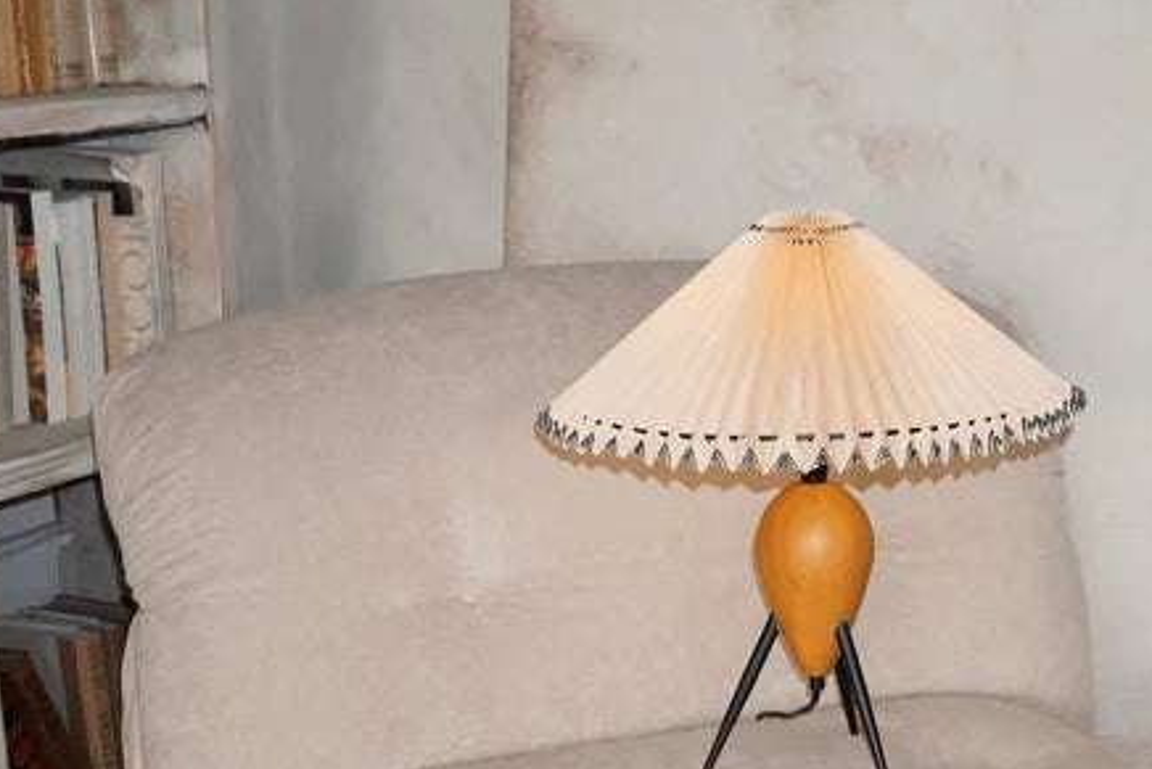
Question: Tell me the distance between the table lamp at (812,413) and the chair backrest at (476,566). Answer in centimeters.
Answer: Just about 36.8 centimeters.

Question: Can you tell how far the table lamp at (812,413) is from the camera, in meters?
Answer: Its depth is about 1.912 meters.

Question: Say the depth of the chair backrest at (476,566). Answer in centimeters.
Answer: Approximately 215.0 centimeters.

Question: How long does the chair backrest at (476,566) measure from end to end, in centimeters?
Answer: Roughly 75.6 centimeters at its longest.

